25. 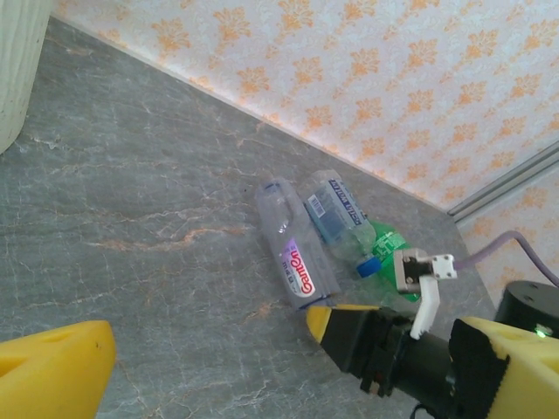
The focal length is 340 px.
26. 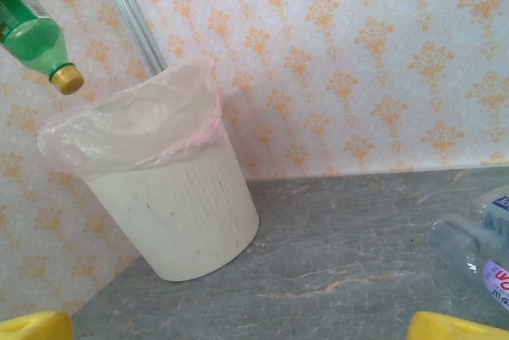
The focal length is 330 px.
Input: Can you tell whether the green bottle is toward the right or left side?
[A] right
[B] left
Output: [B] left
